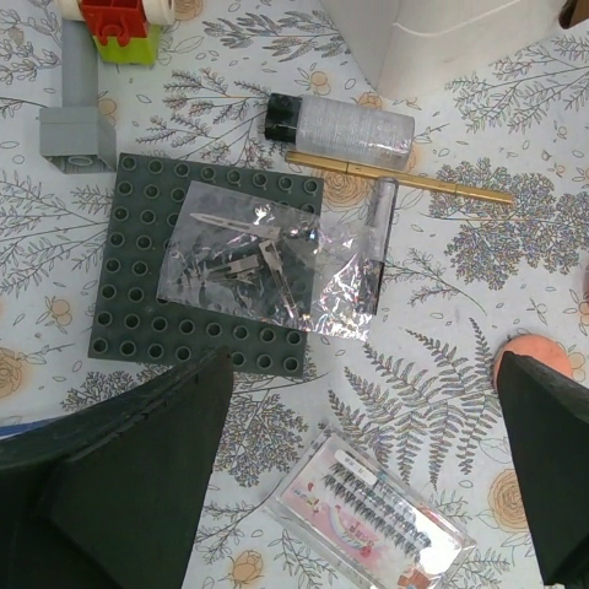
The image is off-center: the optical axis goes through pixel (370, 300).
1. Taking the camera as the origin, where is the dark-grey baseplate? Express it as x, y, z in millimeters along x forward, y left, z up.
[311, 131, -18]
